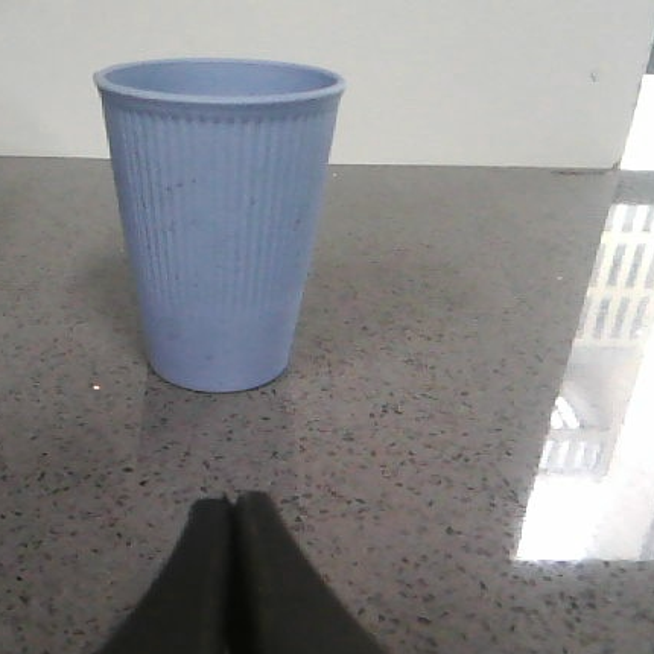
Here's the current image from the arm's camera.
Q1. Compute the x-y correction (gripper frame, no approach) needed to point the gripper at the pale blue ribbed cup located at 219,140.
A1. 0.5 centimetres to the left / 5.2 centimetres up

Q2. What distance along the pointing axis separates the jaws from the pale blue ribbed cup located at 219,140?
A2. 12.6 centimetres

